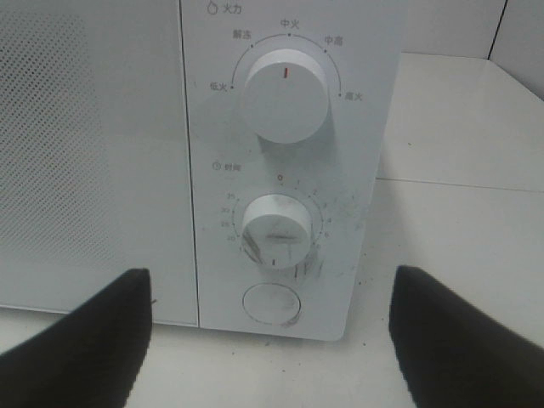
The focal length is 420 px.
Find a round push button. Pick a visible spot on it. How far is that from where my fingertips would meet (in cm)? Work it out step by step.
Where the fingertips would meet: pixel (272, 297), depth ≈ 12.0 cm
Round push button: pixel (272, 305), depth ≈ 26.2 cm
Ahead = object depth - fingertip depth = 26.2 - 12.0 = 14.2 cm
Right of the fingertips ≈ 0.0 cm
Down from the fingertips ≈ 4.2 cm
Distance = sqrt(ahead^2 + right^2 + down^2) = sqrt(14.2^2 + 0.0^2 + 4.2^2) = 14.8 cm
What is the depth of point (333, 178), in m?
0.212
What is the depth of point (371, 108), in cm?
19.2
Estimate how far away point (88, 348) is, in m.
0.081
